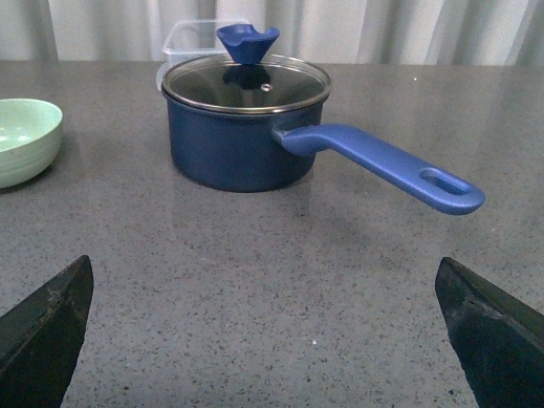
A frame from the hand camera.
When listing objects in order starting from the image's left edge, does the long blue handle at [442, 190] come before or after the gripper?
After.
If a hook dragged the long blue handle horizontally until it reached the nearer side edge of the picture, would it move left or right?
Right.
